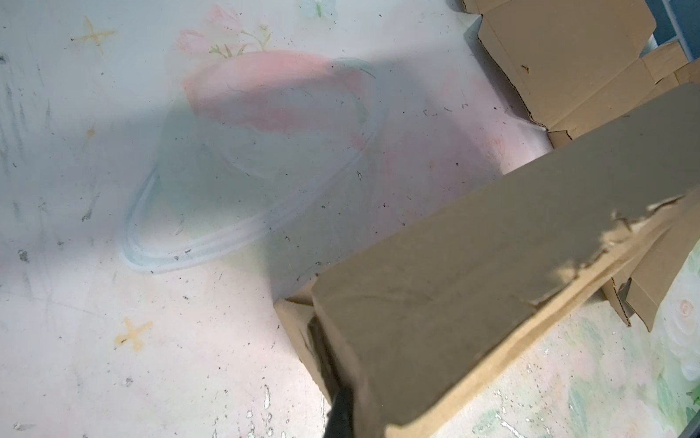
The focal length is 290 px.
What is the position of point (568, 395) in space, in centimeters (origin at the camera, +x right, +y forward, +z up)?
(24.6, 32.3, -18.5)

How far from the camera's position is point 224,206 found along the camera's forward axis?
9.71 inches

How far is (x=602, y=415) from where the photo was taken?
33.4cm

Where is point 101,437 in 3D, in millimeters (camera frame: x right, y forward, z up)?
(-170, 196, -139)

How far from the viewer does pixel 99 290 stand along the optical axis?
21.0 centimetres

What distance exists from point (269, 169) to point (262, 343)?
0.138m

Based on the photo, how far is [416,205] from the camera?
0.998 ft

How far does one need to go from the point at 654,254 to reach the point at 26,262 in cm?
67.3

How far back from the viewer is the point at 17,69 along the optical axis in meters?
0.221

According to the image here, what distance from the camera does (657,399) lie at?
36.7cm

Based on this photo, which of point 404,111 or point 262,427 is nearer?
point 262,427

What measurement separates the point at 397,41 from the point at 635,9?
17.34 inches

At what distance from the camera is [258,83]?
0.904 ft

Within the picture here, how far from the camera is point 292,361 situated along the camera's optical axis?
9.48 inches

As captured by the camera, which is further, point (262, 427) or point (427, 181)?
point (427, 181)

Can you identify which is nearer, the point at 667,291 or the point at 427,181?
the point at 427,181

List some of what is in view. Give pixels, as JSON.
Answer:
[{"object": "box", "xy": [465, 269]}]

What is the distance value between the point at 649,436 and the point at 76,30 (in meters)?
0.710
